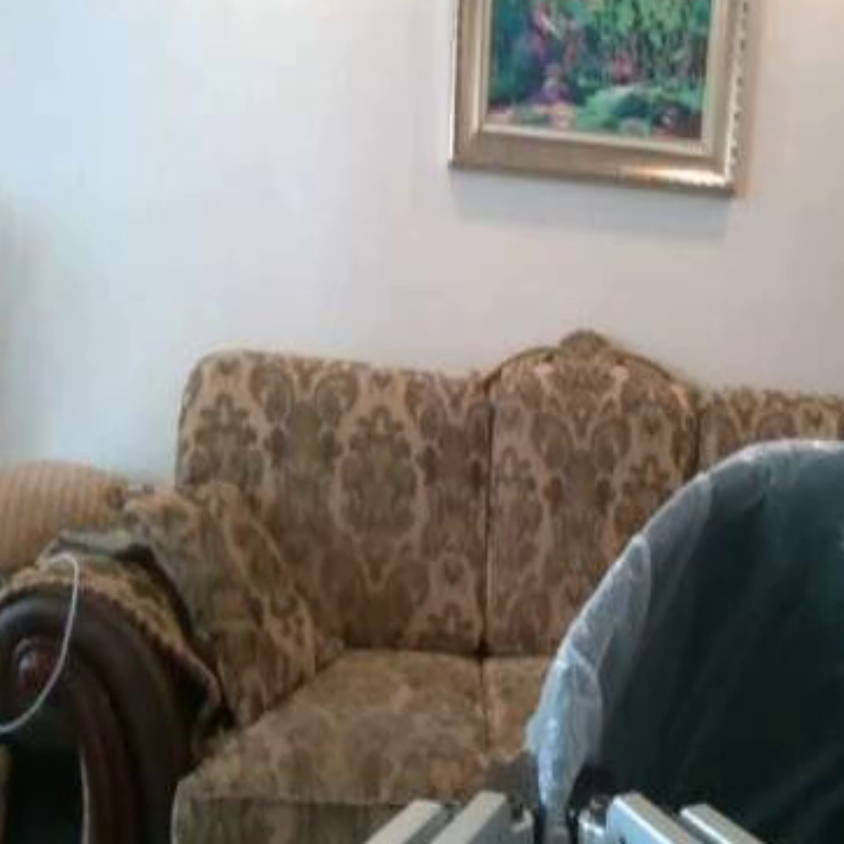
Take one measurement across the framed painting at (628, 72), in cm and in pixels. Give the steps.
True size ~ 79.3 cm
Edge pixels: (454, 63), (741, 79)
Size in pixels = sqrt((741 - 454)**2 + (79 - 63)**2) = 287 px
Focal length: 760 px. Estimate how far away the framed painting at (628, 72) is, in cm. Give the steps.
Distance = focal length * true size / size in pixels = 760 * 79.3 / 287 = 210.0 cm
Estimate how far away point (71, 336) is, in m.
2.03
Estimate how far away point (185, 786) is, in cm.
124.2
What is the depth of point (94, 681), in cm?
122.1
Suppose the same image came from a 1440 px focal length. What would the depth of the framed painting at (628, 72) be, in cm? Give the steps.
Distance = focal length * true size / size in pixels = 1440 * 79.3 / 287 = 397.9 cm
